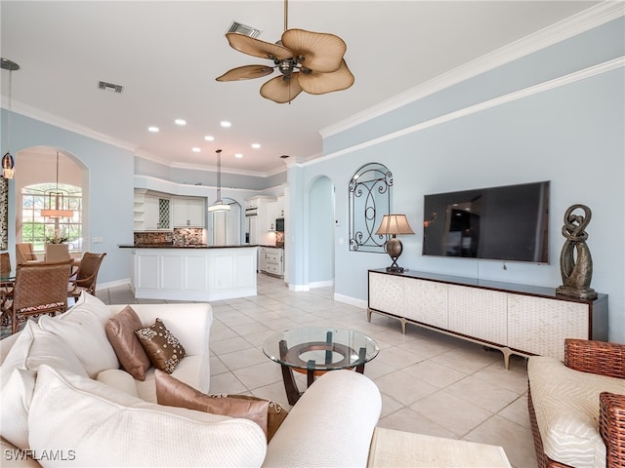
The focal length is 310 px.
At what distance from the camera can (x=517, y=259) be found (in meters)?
3.14

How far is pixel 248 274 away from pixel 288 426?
18.0 ft

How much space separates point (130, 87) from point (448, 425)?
17.7ft

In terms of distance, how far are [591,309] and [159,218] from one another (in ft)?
30.8

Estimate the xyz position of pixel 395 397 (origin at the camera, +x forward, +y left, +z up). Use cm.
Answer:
(246, -66, -131)

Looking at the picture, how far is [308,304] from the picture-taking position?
5523mm

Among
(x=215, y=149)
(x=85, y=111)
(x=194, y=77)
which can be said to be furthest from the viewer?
(x=215, y=149)

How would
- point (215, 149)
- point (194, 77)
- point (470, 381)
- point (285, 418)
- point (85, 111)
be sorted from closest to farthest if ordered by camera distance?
point (285, 418) < point (470, 381) < point (194, 77) < point (85, 111) < point (215, 149)

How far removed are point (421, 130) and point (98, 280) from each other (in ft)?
22.4

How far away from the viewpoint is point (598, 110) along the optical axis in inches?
110

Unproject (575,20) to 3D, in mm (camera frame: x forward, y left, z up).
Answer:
(2969, -2544, 2063)

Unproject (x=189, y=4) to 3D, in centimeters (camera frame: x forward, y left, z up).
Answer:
(277, 111, 208)

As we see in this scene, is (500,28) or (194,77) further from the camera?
(194,77)

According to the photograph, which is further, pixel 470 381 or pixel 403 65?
pixel 403 65

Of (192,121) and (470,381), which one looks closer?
(470,381)

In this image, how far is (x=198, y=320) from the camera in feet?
7.60

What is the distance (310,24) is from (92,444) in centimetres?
354

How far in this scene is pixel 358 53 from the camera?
353 centimetres

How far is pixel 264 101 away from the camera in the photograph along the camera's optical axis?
4.86 m

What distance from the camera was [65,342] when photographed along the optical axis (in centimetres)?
144

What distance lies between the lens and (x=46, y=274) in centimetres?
342

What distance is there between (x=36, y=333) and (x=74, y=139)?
6.26m

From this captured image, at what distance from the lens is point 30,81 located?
4207 millimetres
